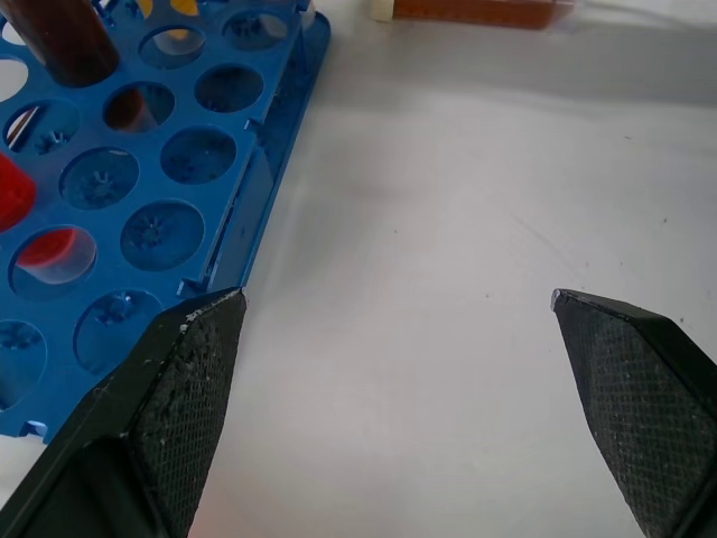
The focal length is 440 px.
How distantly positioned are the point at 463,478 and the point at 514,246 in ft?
0.33

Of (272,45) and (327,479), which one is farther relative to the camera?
(272,45)

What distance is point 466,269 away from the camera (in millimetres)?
196

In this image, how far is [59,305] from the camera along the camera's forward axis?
0.461 ft

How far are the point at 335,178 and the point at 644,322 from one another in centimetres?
16.5

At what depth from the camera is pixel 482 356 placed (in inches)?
7.09

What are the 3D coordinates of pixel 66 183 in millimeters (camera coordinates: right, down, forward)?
(-109, -33, 162)

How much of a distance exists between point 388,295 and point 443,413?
53 millimetres

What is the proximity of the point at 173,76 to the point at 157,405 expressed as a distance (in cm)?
16.4

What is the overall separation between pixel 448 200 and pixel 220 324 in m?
0.15

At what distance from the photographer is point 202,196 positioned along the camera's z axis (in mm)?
159

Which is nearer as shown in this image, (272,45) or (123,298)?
(123,298)

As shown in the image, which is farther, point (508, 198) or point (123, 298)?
point (508, 198)

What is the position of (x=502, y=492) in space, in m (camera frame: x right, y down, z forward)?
(0.052, 0.080, 0.159)

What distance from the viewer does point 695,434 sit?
0.06 m

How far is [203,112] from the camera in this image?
0.17 metres

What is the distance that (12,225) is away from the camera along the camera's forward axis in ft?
0.50

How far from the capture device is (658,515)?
68 millimetres

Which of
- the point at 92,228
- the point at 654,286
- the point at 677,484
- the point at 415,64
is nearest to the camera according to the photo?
the point at 677,484

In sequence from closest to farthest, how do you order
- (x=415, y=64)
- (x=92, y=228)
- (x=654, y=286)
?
(x=92, y=228), (x=654, y=286), (x=415, y=64)

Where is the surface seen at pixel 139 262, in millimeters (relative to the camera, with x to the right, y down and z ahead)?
(-75, -3, 151)

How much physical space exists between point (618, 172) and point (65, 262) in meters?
0.25

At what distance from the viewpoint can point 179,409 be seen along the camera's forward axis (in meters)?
0.07
